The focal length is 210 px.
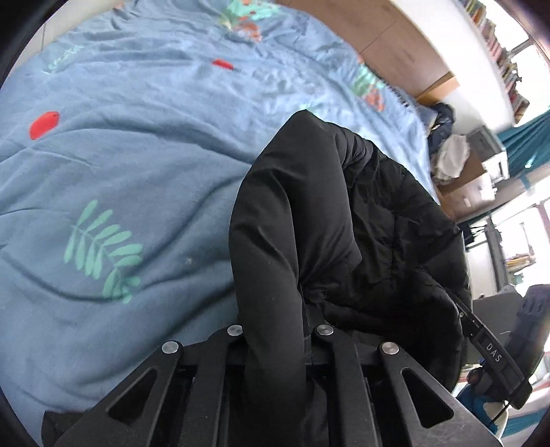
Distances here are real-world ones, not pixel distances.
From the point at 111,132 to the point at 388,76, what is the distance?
1.27 metres

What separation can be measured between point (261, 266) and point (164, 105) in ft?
0.80

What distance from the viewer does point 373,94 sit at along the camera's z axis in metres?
0.63

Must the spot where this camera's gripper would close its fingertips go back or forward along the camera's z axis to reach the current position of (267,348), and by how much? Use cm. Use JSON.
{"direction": "back", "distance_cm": 6.4}

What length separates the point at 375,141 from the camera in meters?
0.49

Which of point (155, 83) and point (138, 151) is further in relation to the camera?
point (155, 83)

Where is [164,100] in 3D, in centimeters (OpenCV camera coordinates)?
(-14.5, -16.6, 19.9)

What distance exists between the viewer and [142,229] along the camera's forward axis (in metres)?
0.15

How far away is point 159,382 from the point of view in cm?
4.5

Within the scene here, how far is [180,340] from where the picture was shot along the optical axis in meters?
0.13

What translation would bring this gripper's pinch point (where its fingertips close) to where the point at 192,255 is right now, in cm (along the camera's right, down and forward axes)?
(-7.0, -1.7, 3.1)

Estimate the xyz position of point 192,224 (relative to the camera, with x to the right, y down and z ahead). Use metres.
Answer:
(-0.076, -0.008, 0.174)

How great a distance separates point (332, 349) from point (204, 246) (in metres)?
0.14

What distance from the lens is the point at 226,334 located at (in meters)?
0.08

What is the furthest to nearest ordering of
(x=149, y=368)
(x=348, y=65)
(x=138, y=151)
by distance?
1. (x=348, y=65)
2. (x=138, y=151)
3. (x=149, y=368)

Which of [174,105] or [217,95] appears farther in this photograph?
[217,95]

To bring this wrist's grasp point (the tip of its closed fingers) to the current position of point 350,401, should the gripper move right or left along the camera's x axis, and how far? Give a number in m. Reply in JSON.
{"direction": "right", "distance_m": 0.020}

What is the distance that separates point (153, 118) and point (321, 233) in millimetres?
224

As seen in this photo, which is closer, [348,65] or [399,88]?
[348,65]

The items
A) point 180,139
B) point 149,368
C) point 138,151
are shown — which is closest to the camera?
point 149,368

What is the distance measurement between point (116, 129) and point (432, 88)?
1.44 m

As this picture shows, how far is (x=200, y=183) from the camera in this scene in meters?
0.19

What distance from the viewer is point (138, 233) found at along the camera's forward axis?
0.476 ft

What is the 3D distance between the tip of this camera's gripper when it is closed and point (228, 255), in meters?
0.07

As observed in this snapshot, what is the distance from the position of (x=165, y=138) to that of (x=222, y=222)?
0.12 meters

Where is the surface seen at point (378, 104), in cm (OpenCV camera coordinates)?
(38.7, -50.4, 64.9)

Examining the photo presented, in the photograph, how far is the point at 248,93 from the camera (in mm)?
287
